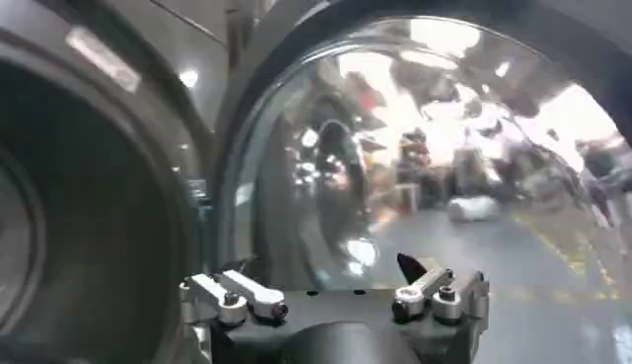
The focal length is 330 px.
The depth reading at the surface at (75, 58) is 12.1 in.
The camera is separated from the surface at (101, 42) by 12.9 in.
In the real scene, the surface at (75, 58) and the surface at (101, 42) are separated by 1.3 in, point to point.
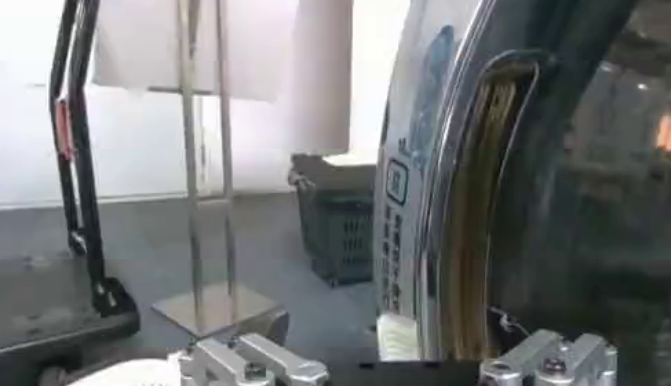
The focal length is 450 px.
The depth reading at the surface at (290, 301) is 59.2 in.
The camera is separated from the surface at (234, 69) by 55.6 in.
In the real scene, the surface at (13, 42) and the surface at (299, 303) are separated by 82.6 in, point to point.
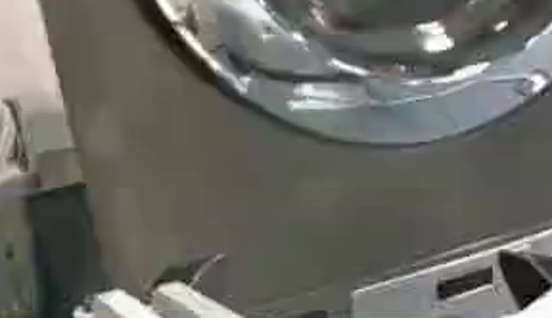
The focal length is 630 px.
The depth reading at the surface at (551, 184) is 27.0 in.
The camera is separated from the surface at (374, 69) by 20.9 in.
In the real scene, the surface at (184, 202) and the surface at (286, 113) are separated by 5.3 in, point to point.
